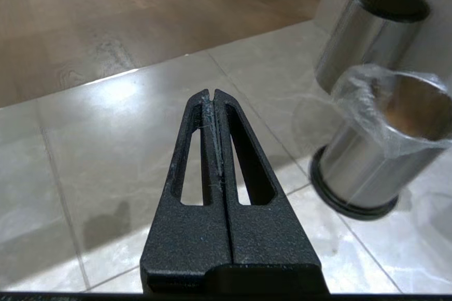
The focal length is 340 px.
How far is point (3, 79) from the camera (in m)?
1.132
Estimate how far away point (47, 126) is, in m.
1.005
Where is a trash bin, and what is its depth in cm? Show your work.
Pixel: (386, 11)
Opposite edges: (338, 21), (398, 59)
Size in the image = √((398 - 338)² + (59 - 21)²) = 71 px
Actual size ≈ 20.5 cm
Distance = focal length × actual size / size in the image = 340 × 20.5 / 71 = 98.2 cm
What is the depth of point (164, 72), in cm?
118.5
